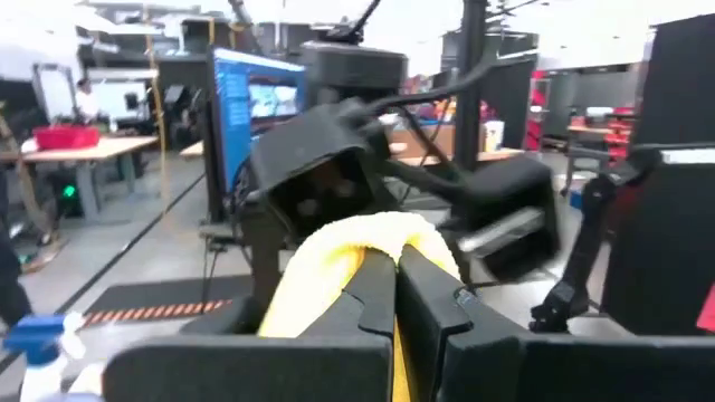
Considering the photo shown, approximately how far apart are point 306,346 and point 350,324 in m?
0.027

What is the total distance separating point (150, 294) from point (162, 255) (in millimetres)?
671

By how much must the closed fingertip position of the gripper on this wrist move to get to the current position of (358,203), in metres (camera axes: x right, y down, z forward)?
(-0.011, -0.019, 0.063)

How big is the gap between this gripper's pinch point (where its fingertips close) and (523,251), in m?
0.108

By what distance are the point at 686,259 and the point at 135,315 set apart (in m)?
3.232

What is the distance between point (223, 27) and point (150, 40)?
952 millimetres

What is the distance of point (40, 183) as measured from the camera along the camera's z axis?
3457 millimetres

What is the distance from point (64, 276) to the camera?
2.845m

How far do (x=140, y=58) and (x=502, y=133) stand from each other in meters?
4.572

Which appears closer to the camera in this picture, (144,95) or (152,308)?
(152,308)

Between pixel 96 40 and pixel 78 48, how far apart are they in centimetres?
22.8

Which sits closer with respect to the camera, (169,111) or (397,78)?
(397,78)

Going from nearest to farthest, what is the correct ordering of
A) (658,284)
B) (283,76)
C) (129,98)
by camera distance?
(283,76)
(658,284)
(129,98)

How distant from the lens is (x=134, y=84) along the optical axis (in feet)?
14.902

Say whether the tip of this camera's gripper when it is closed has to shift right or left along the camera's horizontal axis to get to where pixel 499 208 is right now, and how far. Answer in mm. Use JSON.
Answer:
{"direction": "right", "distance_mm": 59}

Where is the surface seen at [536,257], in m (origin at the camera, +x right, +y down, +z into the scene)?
(0.092, 0.028, 0.189)

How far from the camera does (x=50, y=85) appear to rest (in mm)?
4144

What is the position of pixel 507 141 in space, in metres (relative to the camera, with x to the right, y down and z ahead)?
(1.394, -0.599, 3.411)

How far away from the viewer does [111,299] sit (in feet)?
8.308

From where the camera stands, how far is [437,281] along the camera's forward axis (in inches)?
3.11

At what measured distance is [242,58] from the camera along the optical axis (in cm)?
104.5

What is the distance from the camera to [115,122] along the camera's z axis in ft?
14.685

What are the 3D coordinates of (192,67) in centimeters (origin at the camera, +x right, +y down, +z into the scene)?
(-217.7, -178.1, 466.6)

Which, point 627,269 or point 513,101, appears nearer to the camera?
point 627,269

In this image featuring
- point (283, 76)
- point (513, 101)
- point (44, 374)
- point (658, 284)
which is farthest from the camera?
point (513, 101)

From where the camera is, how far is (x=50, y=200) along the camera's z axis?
3502 mm

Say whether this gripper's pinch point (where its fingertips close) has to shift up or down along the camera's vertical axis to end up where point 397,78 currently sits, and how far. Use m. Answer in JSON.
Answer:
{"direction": "up", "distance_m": 0.092}
